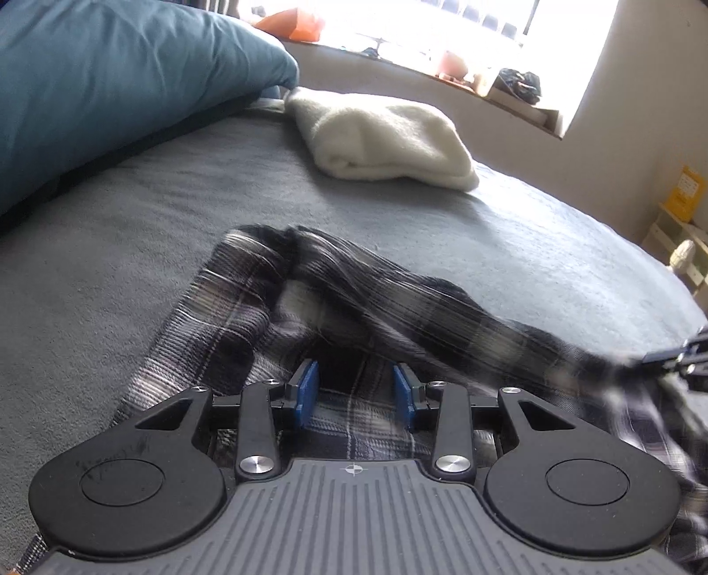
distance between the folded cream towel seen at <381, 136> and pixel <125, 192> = 26 centimetres
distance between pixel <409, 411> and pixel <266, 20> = 138 centimetres
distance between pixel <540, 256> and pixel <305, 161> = 29 centimetres
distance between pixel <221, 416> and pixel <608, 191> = 169 centimetres
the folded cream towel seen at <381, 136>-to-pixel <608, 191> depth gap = 81 centimetres
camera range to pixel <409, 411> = 10 centimetres
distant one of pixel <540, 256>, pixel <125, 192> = pixel <540, 256>
